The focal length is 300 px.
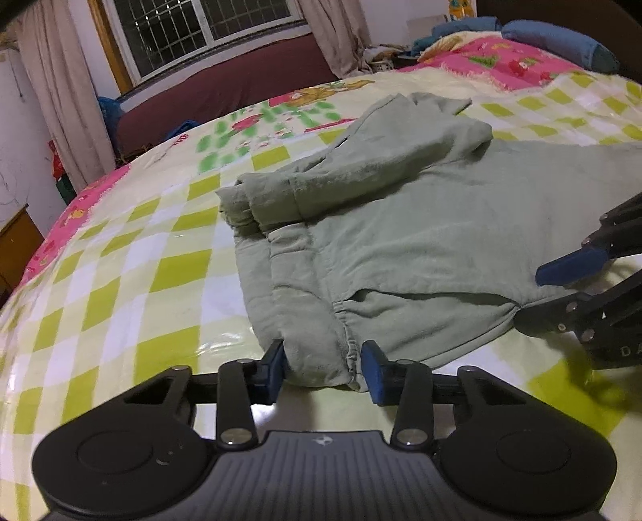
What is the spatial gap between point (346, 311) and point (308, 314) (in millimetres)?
21

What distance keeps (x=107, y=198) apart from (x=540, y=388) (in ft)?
2.856

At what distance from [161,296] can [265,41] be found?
2117 millimetres

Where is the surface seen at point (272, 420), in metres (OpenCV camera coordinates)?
(-0.025, 0.069, 0.135)

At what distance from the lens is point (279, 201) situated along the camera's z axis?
0.794ft

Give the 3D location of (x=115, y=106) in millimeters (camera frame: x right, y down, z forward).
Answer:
(-1473, -1230, 1472)

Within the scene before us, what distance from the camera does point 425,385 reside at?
0.085 metres

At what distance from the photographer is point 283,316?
0.542 feet

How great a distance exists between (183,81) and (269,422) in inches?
84.72

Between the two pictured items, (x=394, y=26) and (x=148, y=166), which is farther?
(x=394, y=26)

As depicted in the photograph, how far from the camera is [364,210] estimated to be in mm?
257

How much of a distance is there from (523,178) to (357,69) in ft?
6.156

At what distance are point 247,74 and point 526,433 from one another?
2.090 meters

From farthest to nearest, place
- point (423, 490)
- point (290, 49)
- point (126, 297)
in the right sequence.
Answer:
point (290, 49), point (126, 297), point (423, 490)

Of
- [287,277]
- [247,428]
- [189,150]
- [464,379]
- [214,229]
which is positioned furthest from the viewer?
[189,150]

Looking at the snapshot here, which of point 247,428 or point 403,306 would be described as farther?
point 403,306

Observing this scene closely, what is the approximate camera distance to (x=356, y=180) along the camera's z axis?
0.832 feet

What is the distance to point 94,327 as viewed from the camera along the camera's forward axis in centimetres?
22.5

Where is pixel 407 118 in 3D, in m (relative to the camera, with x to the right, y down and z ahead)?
(0.114, -0.217, 0.350)

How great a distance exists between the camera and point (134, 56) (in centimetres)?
145.2

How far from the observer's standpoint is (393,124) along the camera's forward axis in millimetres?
348

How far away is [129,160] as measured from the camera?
4.975ft
